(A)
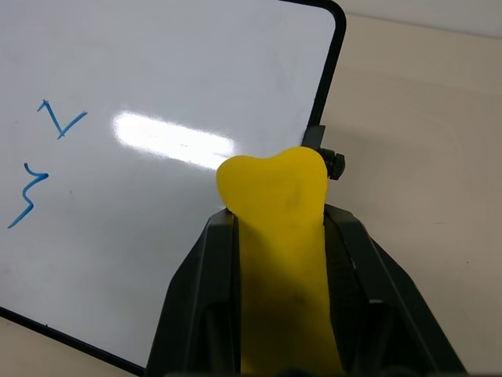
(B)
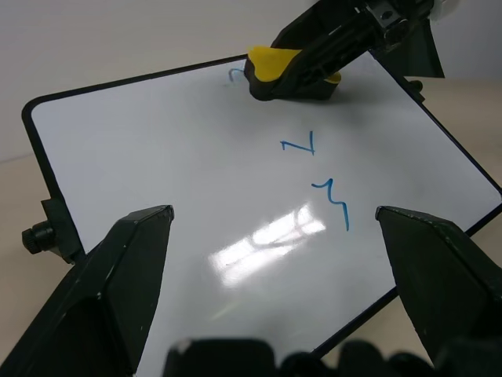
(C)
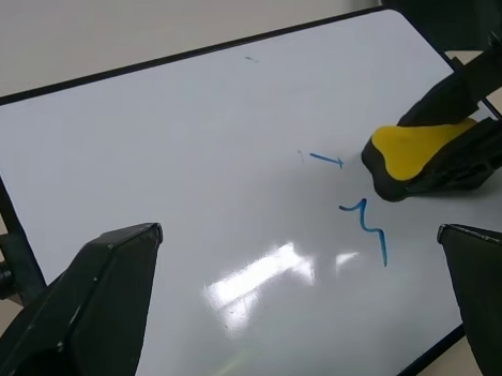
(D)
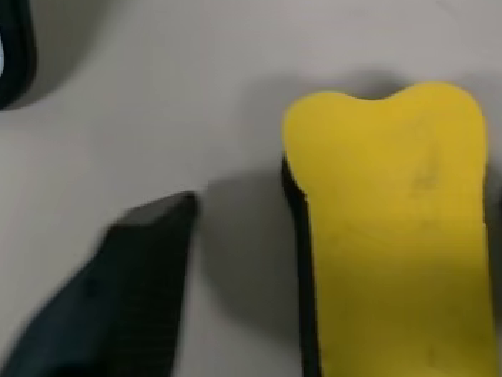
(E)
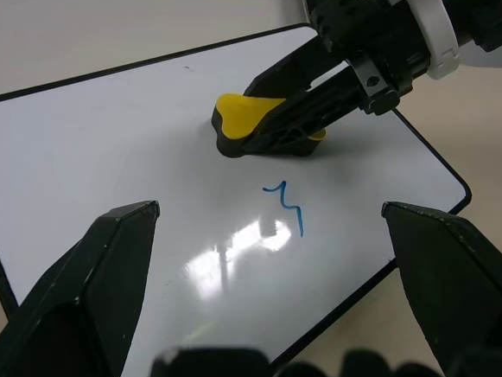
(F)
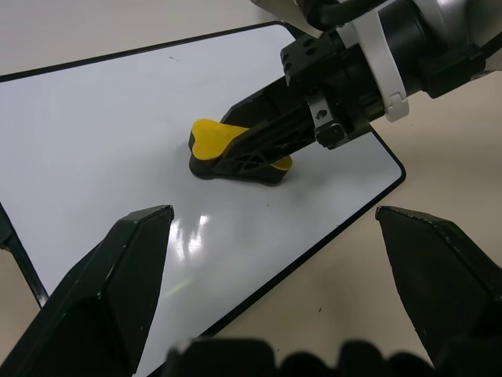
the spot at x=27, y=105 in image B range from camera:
18 cm.
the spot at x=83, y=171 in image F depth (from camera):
18 cm.
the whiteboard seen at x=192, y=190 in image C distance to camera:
20 cm.
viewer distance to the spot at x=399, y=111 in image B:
26 cm.
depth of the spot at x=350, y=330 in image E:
17 cm.
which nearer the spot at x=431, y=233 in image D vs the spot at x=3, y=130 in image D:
The spot at x=431, y=233 in image D.
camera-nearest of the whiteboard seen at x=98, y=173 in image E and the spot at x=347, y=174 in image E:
The whiteboard seen at x=98, y=173 in image E.
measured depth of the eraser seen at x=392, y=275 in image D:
9 cm.
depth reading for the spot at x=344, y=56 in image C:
27 cm.
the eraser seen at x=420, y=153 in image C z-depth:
21 cm.
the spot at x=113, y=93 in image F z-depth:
21 cm.
